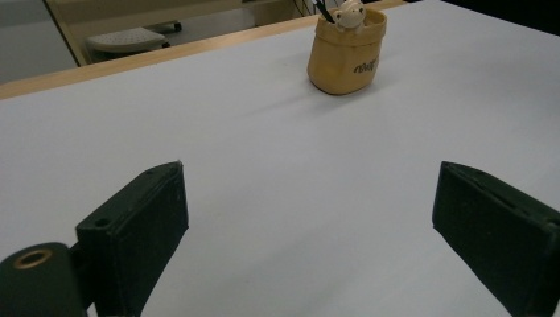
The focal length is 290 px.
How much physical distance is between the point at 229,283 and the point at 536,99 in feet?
1.307

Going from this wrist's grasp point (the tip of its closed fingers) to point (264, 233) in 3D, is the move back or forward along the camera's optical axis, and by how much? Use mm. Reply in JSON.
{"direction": "forward", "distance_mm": 95}

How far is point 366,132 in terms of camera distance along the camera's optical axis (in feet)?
0.958

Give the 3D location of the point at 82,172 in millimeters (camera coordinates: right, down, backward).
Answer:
(-175, 12, -252)

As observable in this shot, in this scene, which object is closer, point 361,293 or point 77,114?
point 361,293

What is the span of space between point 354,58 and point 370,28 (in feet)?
0.108

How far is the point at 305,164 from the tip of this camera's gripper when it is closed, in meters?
0.147

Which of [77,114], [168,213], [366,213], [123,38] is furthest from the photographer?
[123,38]

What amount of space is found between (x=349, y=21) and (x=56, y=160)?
305 mm

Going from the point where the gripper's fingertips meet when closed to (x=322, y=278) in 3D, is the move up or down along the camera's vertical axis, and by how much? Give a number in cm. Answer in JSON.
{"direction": "down", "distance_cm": 7.0}

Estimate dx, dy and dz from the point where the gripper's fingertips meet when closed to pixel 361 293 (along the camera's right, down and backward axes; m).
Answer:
(0.041, 0.077, -0.064)

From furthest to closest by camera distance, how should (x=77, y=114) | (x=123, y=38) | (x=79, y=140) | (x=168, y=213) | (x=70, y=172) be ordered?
(x=123, y=38), (x=77, y=114), (x=79, y=140), (x=70, y=172), (x=168, y=213)

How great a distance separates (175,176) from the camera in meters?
0.079

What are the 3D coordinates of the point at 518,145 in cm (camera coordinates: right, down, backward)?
(23.3, -1.2, -27.8)

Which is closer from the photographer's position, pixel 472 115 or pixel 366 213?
pixel 366 213

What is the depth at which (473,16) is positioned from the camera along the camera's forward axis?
542 mm

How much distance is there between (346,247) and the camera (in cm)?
20.1

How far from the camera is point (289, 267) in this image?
0.625 ft

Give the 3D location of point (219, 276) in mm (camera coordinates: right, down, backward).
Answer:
(-39, 77, -186)

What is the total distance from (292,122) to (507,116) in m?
0.237

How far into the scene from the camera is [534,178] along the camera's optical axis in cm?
24.7

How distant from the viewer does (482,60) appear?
16.19 inches

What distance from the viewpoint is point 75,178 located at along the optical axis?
246 mm

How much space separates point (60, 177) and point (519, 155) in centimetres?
41.9

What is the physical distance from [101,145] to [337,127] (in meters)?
0.235

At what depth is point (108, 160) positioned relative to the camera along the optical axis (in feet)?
0.862

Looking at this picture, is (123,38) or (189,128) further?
(123,38)
